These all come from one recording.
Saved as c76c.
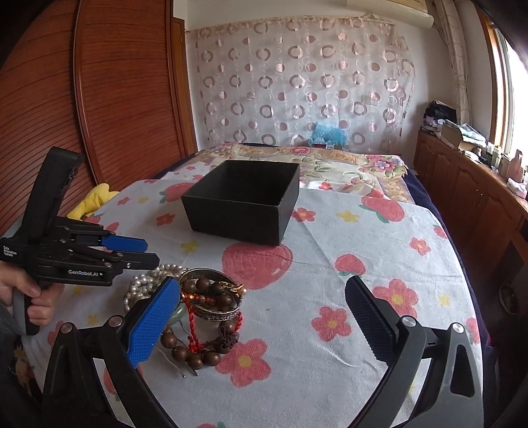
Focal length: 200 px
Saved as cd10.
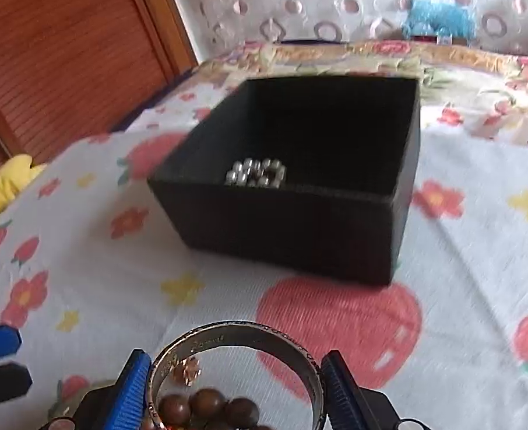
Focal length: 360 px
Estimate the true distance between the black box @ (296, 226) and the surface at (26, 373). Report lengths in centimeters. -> From the black box @ (296, 226) to the surface at (26, 373) it is 13.7 centimetres.
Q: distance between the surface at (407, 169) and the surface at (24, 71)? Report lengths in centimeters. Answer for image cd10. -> The segment joining the surface at (407, 169) and the surface at (24, 71) has a length of 99.8 centimetres.
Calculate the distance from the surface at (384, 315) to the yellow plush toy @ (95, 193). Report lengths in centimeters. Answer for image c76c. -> Measured in 3D, the distance from the surface at (384, 315) to the yellow plush toy @ (95, 193) is 78.1 centimetres.
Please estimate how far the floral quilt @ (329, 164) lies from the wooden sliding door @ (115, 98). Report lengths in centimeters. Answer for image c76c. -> The actual distance between the floral quilt @ (329, 164) and the wooden sliding door @ (115, 98) is close to 126.3 centimetres.
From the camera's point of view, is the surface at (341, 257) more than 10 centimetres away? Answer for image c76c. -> yes
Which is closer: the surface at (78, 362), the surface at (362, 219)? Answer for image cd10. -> Between the surface at (78, 362) and the surface at (362, 219), the one closer to the camera is the surface at (362, 219).
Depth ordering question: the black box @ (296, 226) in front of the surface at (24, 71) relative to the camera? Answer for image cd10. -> yes
